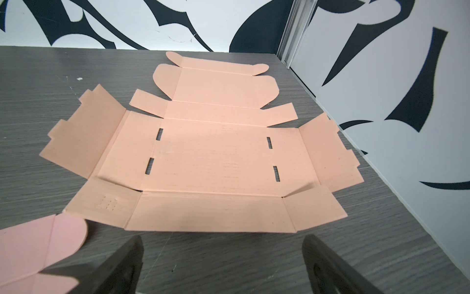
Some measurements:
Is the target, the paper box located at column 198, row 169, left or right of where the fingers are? Left, that's it.
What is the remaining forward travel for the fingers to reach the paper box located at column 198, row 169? 3.6 in along the approach axis.
